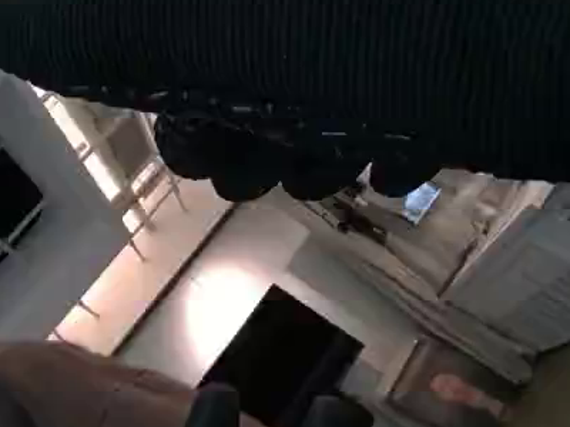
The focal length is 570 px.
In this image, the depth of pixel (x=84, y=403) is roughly 36.5 cm.
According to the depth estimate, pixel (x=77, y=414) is 36.0 cm from the camera.
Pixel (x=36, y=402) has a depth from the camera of 36.5 cm.
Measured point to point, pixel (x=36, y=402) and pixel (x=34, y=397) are 0.3 cm apart.
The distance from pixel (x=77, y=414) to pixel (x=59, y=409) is 1.5 cm.
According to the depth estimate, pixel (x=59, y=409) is 36.4 cm from the camera.
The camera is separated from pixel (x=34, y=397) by 36.7 cm.
